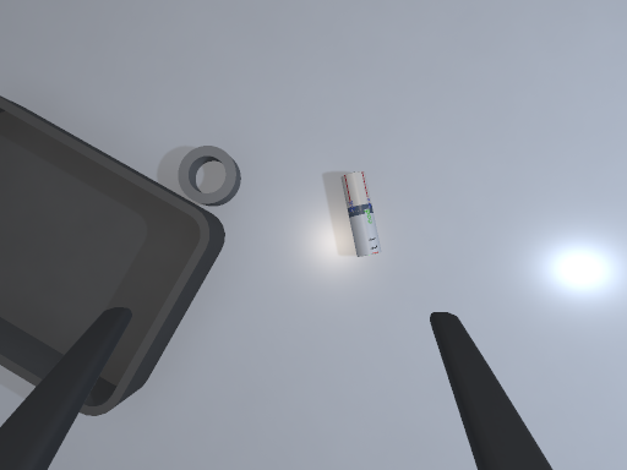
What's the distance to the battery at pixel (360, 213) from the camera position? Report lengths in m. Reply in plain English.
The distance between the camera and the battery at pixel (360, 213) comes out to 0.326 m.

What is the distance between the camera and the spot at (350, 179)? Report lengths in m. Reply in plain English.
From where the picture was taken, the spot at (350, 179) is about 0.328 m away.

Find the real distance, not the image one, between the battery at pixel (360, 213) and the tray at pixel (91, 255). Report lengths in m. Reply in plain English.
The actual distance between the battery at pixel (360, 213) and the tray at pixel (91, 255) is close to 0.240 m.

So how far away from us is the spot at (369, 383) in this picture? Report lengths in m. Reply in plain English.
The spot at (369, 383) is at a depth of 0.340 m.

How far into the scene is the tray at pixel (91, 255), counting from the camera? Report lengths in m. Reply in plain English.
The camera sees the tray at pixel (91, 255) at a depth of 0.349 m.

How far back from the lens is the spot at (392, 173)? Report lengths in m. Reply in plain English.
The distance from the camera to the spot at (392, 173) is 0.347 m.

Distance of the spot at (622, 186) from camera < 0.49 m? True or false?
True

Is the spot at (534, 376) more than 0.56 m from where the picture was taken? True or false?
False

